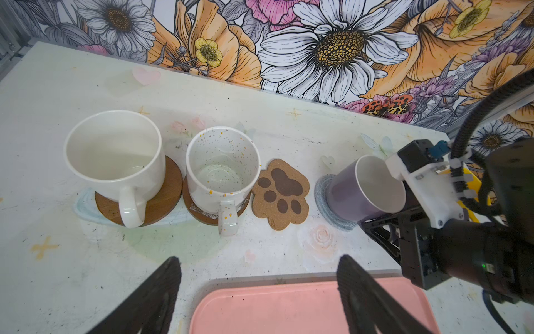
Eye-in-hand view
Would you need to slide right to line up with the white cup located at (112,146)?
No
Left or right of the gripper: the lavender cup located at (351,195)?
To reach the lavender cup located at (351,195), the hand has to go right.
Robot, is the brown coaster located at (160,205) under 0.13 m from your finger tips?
No
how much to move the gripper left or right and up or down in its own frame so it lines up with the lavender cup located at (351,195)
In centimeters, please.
The sideways and vertical offset from the gripper's axis to the lavender cup located at (351,195) is 14.4 cm right and 8.7 cm down.
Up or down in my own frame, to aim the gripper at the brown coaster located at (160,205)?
For pointing at the brown coaster located at (160,205), the required vertical shift in the gripper's own frame is down.
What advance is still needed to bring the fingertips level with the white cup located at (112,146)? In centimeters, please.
The white cup located at (112,146) lies ahead of the gripper tips, along the gripper axis, by 15.2 cm.
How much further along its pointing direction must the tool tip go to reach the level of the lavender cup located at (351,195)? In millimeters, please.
The axial distance from the jaws to the lavender cup located at (351,195) is 174 mm.
